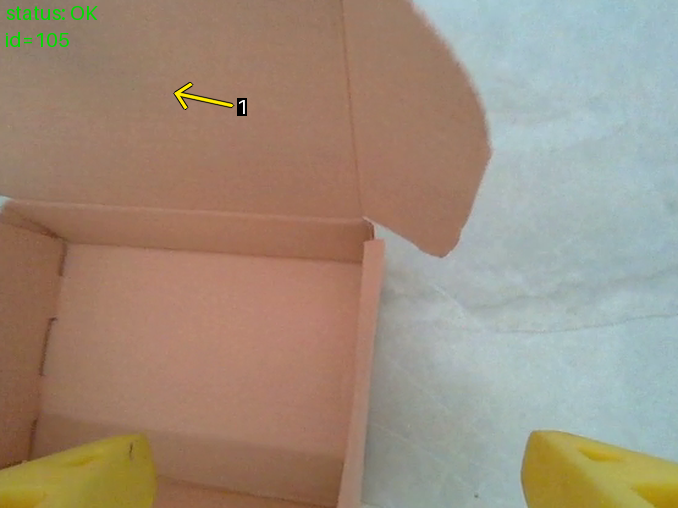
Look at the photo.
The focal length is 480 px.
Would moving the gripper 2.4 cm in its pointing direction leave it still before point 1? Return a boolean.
true
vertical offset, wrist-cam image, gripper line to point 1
up 6.2 cm
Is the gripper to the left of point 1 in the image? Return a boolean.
false
